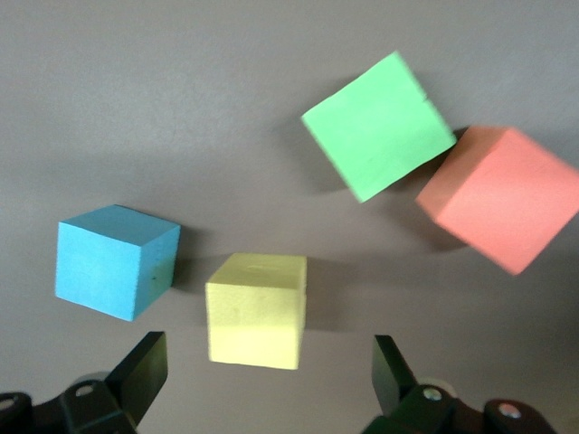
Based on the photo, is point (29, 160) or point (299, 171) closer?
point (299, 171)

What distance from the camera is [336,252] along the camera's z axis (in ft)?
0.896

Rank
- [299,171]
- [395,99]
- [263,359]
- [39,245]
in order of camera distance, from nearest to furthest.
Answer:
[395,99] < [263,359] < [299,171] < [39,245]

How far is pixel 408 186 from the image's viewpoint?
0.254 m

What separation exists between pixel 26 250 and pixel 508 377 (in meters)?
0.425

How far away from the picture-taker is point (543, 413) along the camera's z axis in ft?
0.932

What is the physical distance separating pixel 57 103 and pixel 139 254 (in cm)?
14.7

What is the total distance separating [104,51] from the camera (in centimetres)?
25.7

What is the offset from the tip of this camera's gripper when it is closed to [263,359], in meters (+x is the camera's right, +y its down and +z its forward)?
(-0.009, 0.030, 0.068)

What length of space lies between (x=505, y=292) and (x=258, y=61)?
249mm

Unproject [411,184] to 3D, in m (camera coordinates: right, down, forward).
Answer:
(0.086, -0.026, 0.253)

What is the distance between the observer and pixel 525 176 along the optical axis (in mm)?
187

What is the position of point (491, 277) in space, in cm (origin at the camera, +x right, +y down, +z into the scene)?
(15.0, 4.2, 26.2)

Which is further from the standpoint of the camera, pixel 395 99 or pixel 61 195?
pixel 61 195

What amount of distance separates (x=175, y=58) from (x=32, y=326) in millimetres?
284

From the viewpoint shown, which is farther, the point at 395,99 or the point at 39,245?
the point at 39,245

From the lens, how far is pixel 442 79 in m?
0.233

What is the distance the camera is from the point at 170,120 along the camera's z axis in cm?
26.4

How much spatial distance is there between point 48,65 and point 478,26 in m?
0.308

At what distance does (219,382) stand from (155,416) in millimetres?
82

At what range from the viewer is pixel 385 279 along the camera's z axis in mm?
274

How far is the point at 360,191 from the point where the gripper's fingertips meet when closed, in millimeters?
100

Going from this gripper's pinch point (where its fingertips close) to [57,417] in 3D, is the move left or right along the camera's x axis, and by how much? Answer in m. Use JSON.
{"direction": "left", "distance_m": 0.057}

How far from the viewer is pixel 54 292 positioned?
318mm

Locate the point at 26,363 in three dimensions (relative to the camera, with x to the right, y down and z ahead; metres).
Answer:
(-0.262, 0.141, 0.343)

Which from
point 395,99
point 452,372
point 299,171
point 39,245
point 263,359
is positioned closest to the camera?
point 395,99

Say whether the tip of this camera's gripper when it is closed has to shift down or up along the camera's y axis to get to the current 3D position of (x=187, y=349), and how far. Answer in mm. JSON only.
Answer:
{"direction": "down", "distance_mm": 54}
